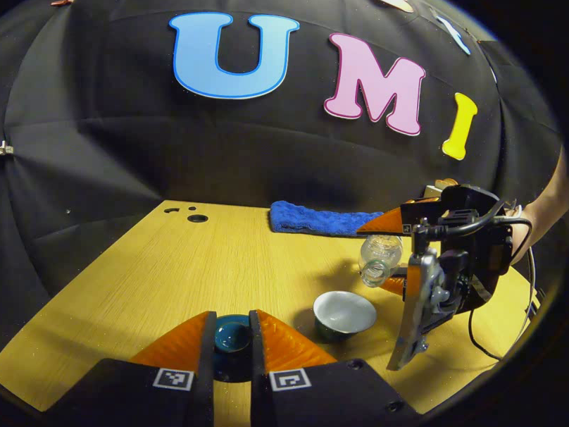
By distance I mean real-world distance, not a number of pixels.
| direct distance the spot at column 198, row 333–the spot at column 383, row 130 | 730 mm. |
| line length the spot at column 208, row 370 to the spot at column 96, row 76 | 734 mm. |
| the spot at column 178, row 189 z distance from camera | 608 mm. |
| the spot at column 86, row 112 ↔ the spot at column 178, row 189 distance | 402 mm. |
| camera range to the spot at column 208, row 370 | 68 mm. |
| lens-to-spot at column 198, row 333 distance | 99 mm. |
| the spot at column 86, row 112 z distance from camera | 379 mm. |
